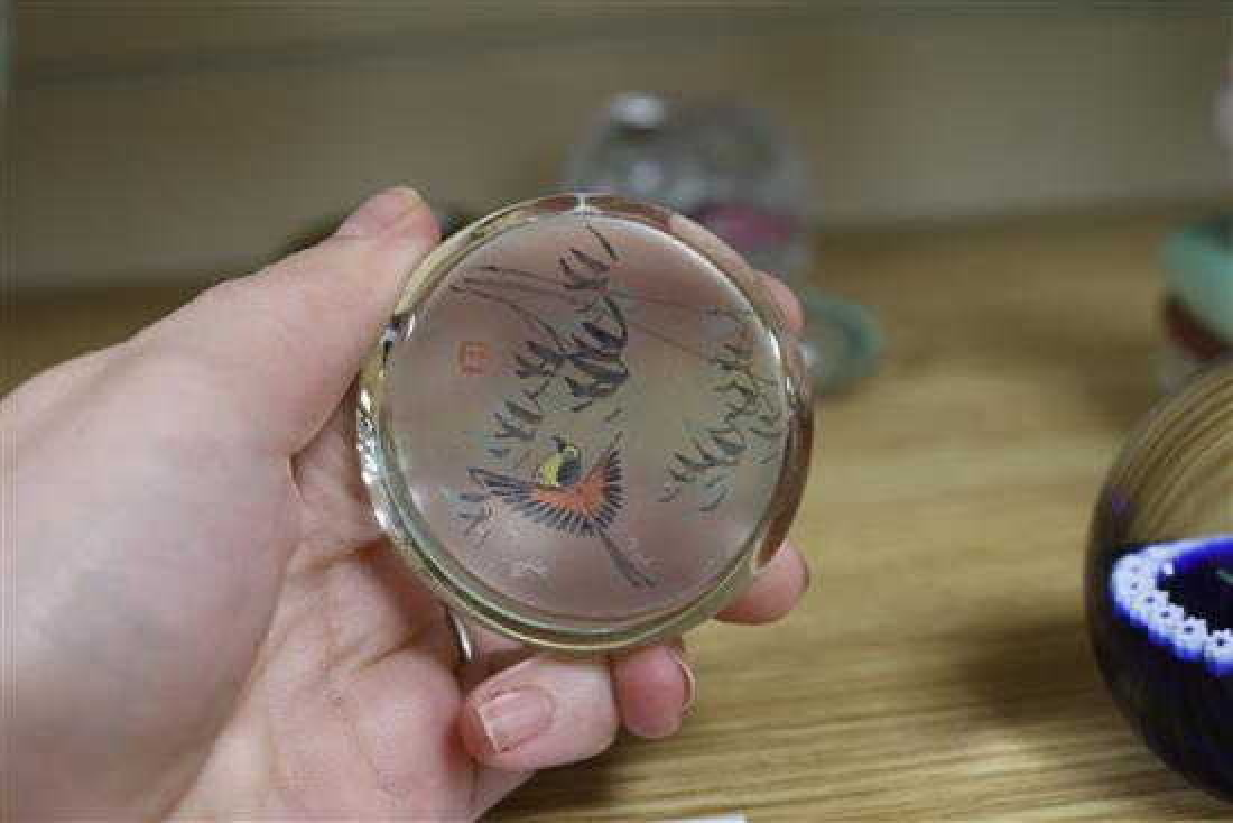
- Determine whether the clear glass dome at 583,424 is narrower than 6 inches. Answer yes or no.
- yes
